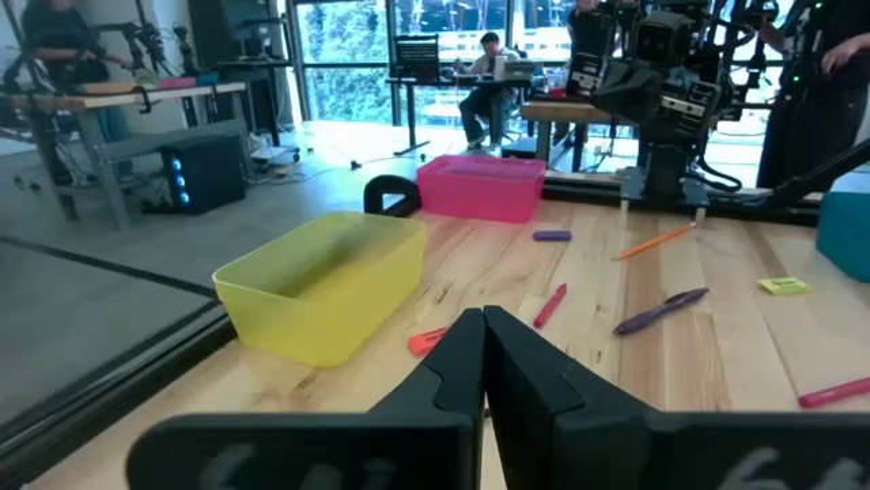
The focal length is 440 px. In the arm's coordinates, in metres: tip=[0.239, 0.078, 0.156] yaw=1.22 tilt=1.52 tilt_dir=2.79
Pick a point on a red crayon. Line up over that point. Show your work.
Red crayon: pixel (541, 319)
Spot straight below the gripper: below the picture
Error right in the picture: about 0.084 m
Error up in the picture: about 0.264 m
Picture right, in the arm's axes = (cos(yaw), sin(yaw)) = (cos(1.22), sin(1.22)) = (0.344, 0.939)
Picture up, in the arm's axes = (-sin(yaw), cos(yaw)) = (-0.939, 0.344)
Move = error right * picture right + error up * picture up = 0.084 * (0.344, 0.939) + 0.264 * (-0.939, 0.344) = (-0.219, 0.170) m
Goal = tip + move = (0.239, 0.078) + (-0.219, 0.170) = (0.020, 0.248) m
Distance to move = sqrt((-0.219)^2 + 0.170^2) = 0.277 m
Lined up before moving (within 0.02 m)? 0.277 >= 0.02, so no
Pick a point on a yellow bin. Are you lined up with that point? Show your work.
Yellow bin: pixel (316, 287)
Spot straight below the gripper: below the picture
Error right in the picture: about -0.145 m
Error up in the picture: about 0.328 m
Picture right, in the arm's axes = (cos(yaw), sin(yaw)) = (cos(1.22), sin(1.22)) = (0.344, 0.939)
Picture up, in the arm's axes = (-sin(yaw), cos(yaw)) = (-0.939, 0.344)
Move = error right * picture right + error up * picture up = -0.145 * (0.344, 0.939) + 0.328 * (-0.939, 0.344) = (-0.358, -0.023) m
Goal = tip + move = (0.239, 0.078) + (-0.358, -0.023) = (-0.119, 0.055) m
Distance to move = sqrt((-0.358)^2 + (-0.023)^2) = 0.359 m
Lined up (within 0.02 m)? 0.359 >= 0.02, so no
